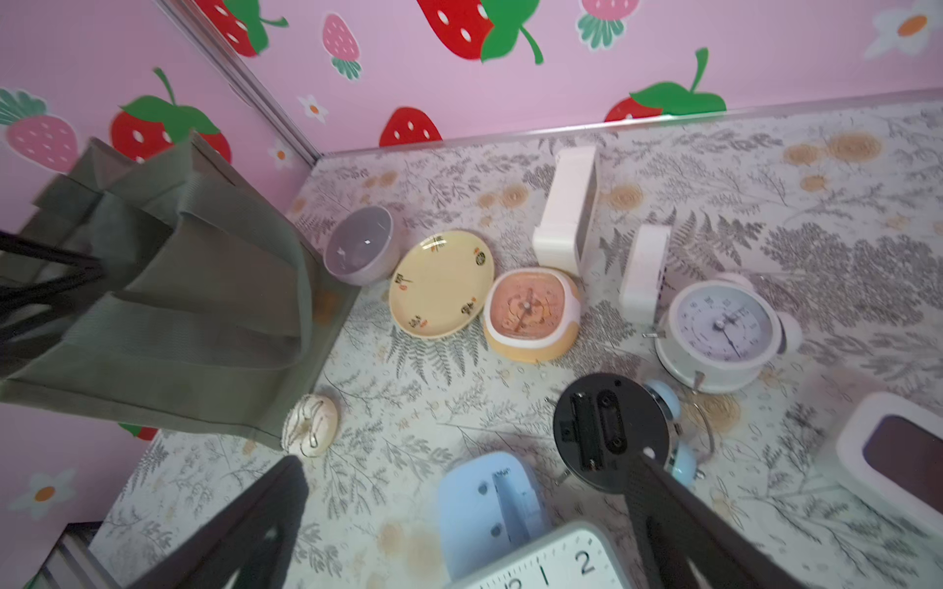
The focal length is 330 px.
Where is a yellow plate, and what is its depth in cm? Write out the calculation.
Position in the image: (443, 277)
Edges: (420, 337), (461, 231)
Apparent span = √((461 - 420)² + (337 - 231)²) = 114 px
Physical span ≈ 14.9 cm
Distance = focal length · physical span / apparent span = 330 · 14.9 / 114 = 43.1 cm
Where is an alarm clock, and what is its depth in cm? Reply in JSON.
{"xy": [722, 330], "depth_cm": 27.2}
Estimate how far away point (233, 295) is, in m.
0.321
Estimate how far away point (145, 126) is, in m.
0.535
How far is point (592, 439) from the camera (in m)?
0.266
